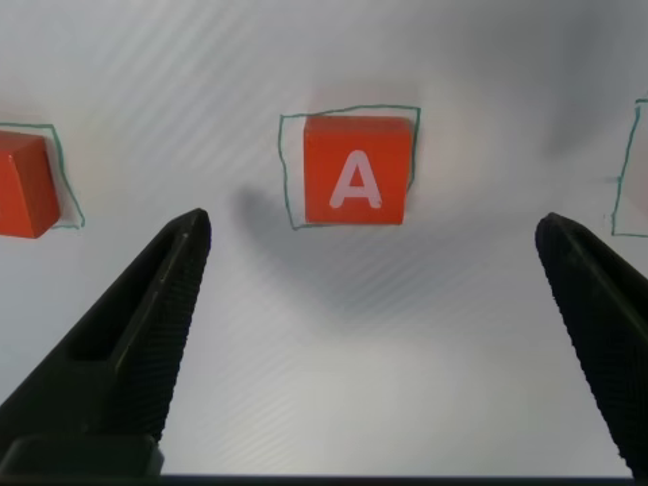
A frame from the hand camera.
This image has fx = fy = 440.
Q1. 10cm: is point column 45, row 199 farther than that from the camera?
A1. Yes

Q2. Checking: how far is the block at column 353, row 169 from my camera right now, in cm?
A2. 12.4

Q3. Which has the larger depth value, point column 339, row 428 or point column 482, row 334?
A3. point column 339, row 428

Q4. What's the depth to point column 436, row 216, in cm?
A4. 14.7

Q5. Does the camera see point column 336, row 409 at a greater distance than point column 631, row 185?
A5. Yes

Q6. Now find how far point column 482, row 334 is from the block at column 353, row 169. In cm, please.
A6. 9.5

